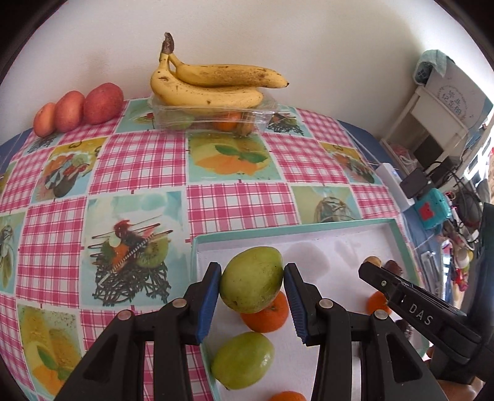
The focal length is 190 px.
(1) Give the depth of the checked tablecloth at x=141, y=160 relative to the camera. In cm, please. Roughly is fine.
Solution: 20 centimetres
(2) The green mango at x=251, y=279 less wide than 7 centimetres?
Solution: Yes
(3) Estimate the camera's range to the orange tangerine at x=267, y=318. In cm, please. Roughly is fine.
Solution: 12 centimetres
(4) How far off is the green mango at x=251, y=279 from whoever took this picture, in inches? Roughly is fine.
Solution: 4 inches
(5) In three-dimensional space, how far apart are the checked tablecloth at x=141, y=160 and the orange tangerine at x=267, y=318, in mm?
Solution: 217 millimetres
